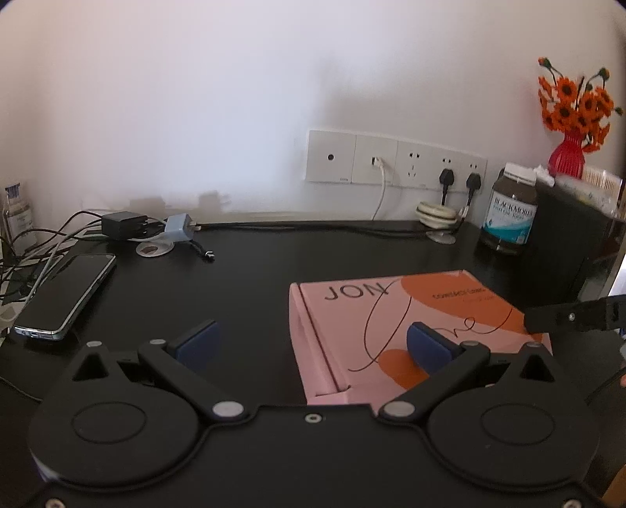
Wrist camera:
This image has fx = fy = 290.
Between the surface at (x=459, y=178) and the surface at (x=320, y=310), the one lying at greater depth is the surface at (x=459, y=178).
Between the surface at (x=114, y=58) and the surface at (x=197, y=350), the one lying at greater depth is the surface at (x=114, y=58).
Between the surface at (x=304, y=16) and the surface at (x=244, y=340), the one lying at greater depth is the surface at (x=304, y=16).
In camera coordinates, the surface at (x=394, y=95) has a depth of 460mm.
